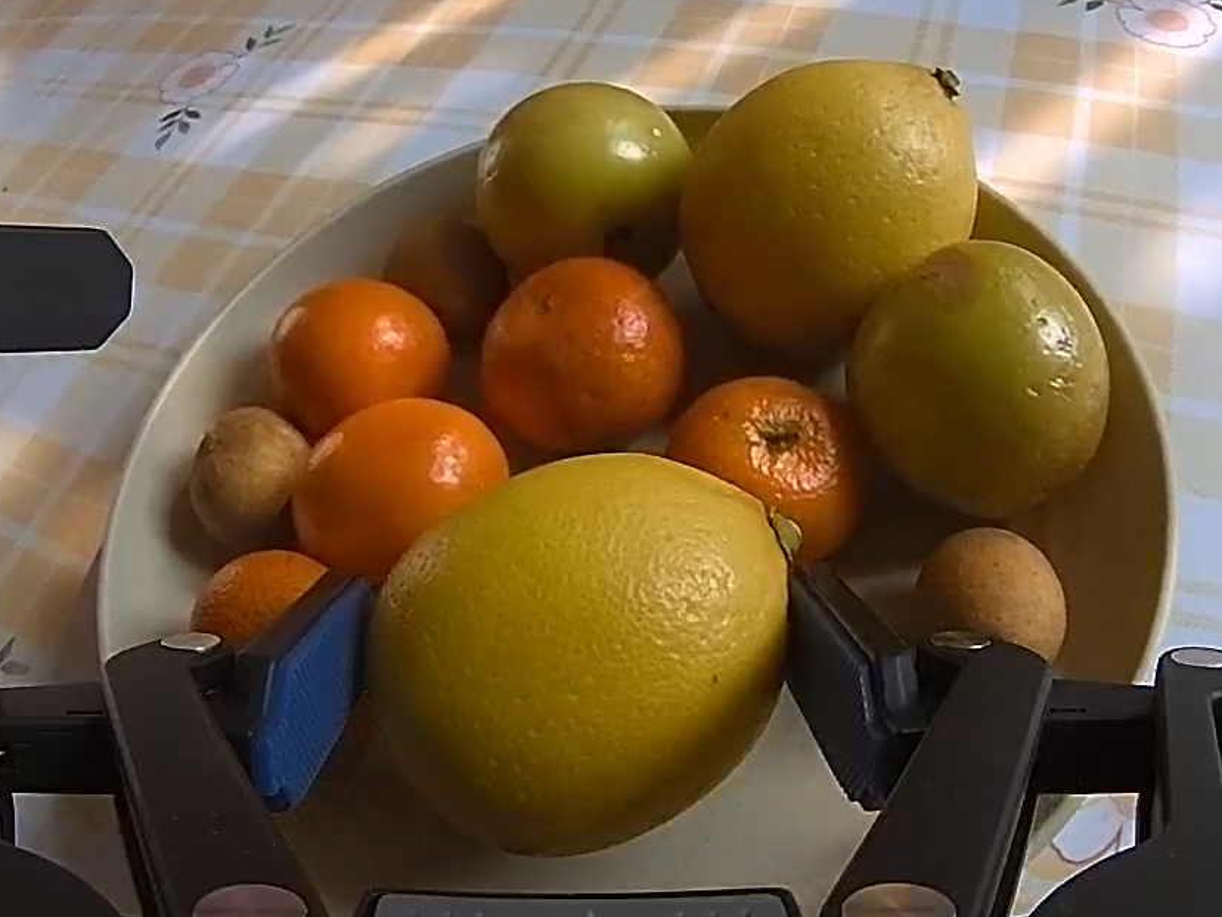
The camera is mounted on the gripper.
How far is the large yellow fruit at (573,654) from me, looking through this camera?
Close to 11.0 centimeters.
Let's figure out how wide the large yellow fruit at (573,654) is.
5.1 centimeters wide.
